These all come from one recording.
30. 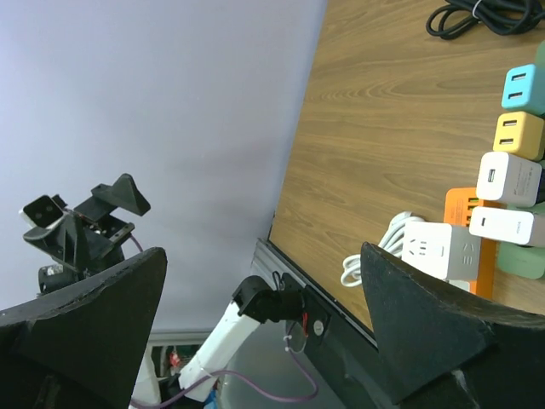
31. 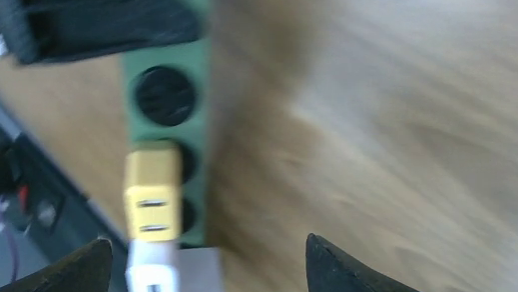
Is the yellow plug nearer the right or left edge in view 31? left
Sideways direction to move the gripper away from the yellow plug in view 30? left
